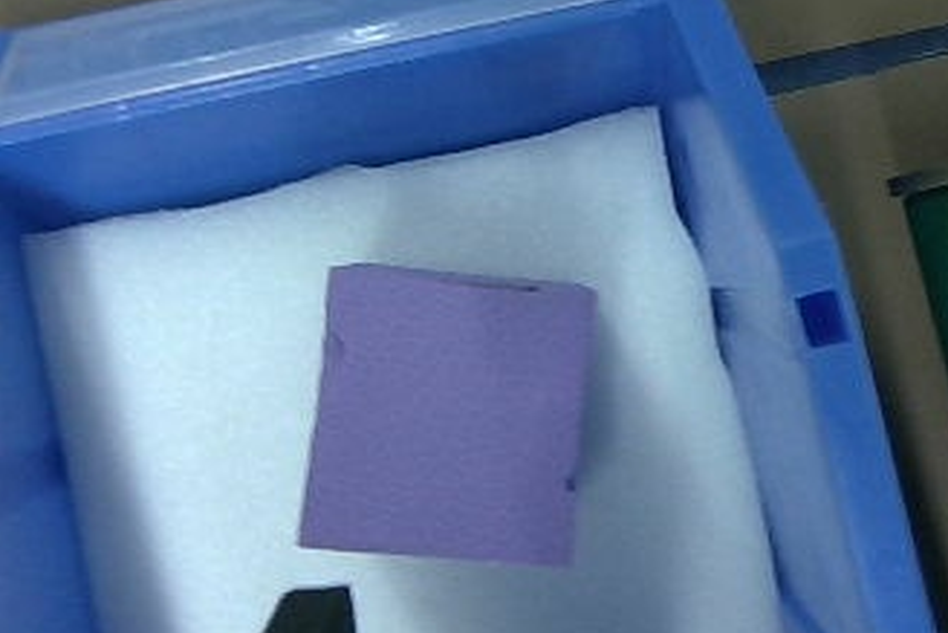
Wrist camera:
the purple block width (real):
2.2 inches
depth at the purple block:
11.5 inches
